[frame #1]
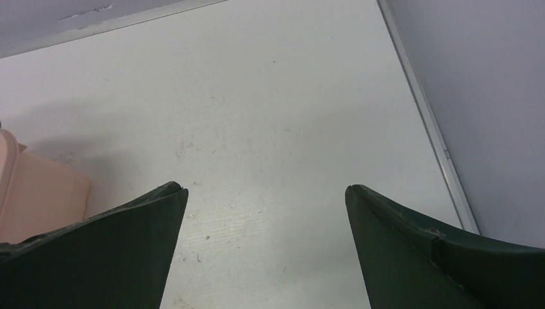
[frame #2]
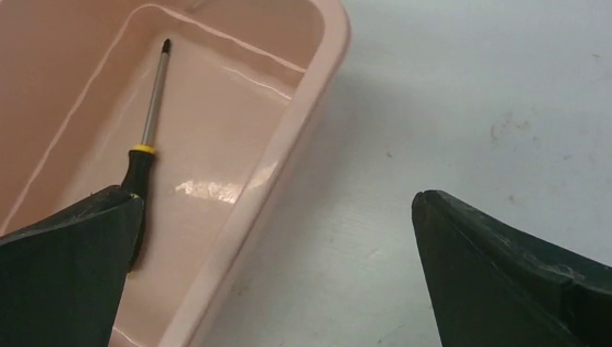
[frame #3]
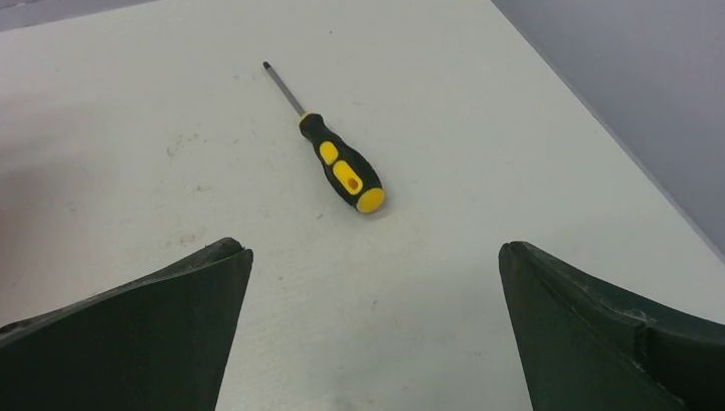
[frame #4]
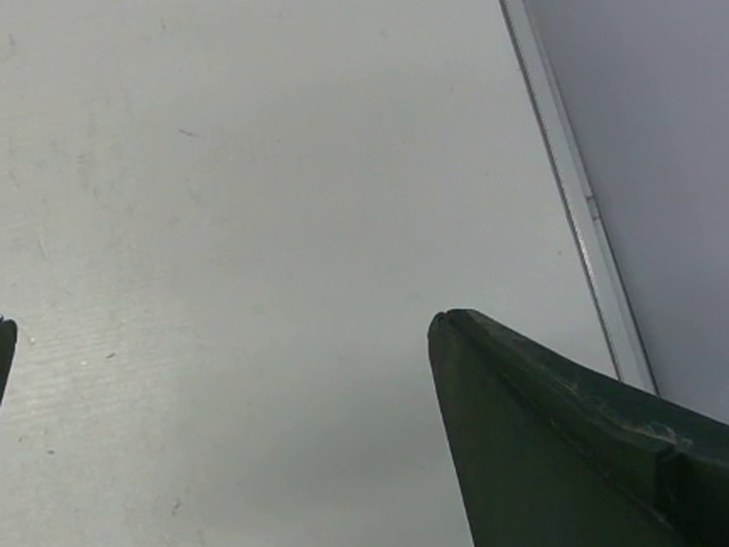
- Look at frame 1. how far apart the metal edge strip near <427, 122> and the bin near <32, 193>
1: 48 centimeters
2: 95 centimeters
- 1
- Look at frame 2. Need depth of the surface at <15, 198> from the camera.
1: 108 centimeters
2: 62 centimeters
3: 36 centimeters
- 3
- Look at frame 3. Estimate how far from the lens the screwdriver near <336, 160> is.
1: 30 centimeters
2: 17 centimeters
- 1
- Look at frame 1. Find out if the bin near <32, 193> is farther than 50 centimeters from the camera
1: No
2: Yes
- 1
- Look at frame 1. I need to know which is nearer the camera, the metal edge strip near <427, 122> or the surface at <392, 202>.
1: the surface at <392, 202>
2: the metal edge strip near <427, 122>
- 1
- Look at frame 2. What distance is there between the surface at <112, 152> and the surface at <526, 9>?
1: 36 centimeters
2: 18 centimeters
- 1
